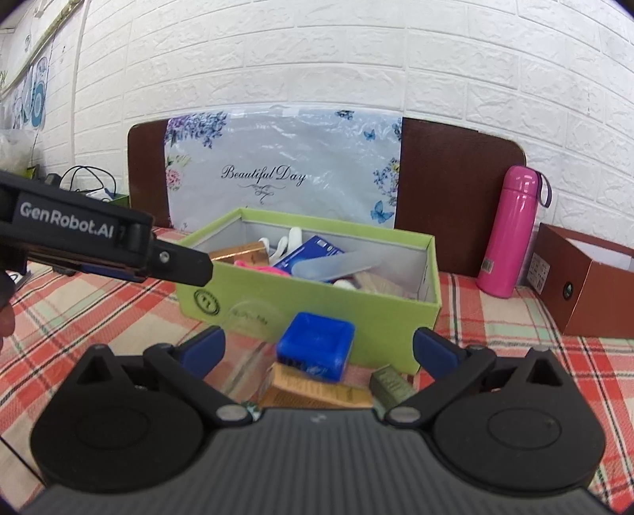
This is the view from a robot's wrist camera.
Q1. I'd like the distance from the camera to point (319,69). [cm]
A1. Around 43.8 cm.

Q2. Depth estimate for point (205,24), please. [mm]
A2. Roughly 452 mm from the viewpoint.

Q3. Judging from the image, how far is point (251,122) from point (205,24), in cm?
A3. It's about 28.5 cm.

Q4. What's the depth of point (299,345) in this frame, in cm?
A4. 22.4 cm from the camera.

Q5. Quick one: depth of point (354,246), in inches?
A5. It's about 15.4 in away.

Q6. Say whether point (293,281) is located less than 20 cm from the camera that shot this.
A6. No.

